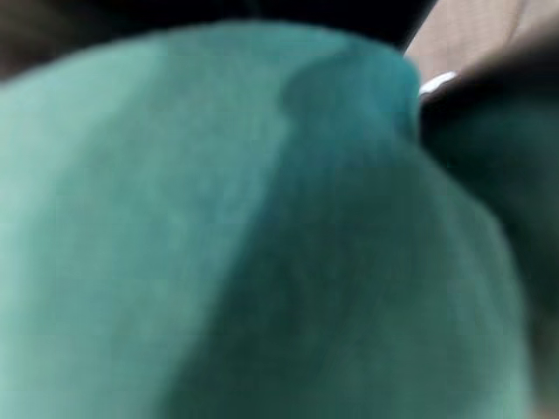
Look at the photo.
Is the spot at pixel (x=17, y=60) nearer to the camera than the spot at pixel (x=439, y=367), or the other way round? spot at pixel (x=439, y=367)
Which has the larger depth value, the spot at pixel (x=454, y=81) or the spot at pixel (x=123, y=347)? spot at pixel (x=454, y=81)
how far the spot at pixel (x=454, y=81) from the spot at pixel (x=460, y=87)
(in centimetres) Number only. 0.4
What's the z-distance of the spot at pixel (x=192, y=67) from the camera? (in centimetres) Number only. 5.1
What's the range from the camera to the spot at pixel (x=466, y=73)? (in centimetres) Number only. 6.5
